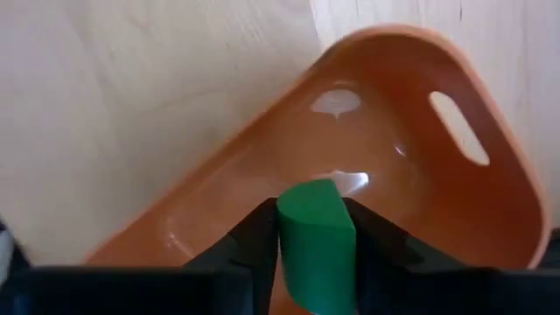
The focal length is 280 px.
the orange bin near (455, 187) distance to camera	13cm
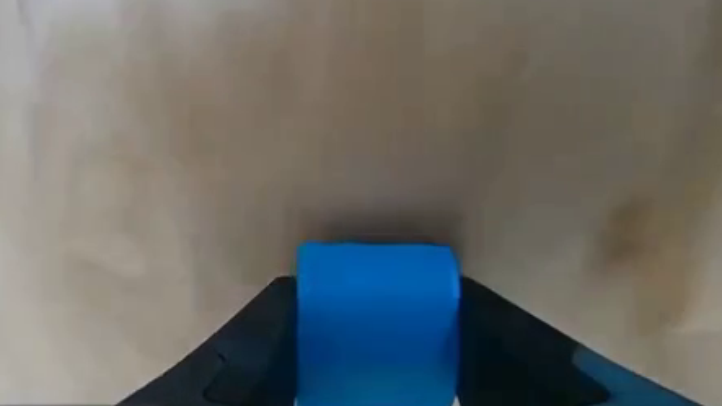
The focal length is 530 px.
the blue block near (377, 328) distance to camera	9cm
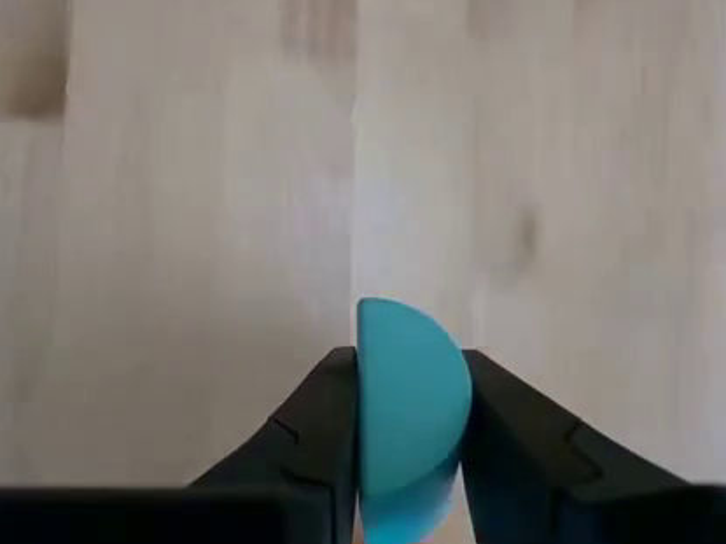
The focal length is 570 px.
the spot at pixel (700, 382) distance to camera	24cm
